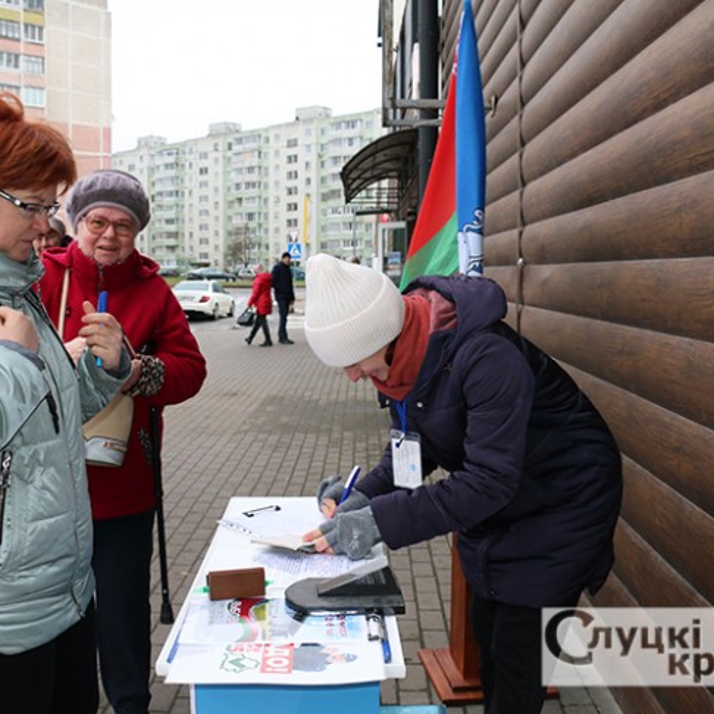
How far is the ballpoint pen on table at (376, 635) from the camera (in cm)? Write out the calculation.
Edge pixels: (375, 613), (385, 664)
Physical size ≈ 12.2 cm
Apparent size = √((385 − 375)² + (664 − 613)²) = 52 px
Focal length ≈ 780 px
Distance from the camera = focal length × physical size / apparent size = 780 × 12.2 / 52 = 183.0 cm
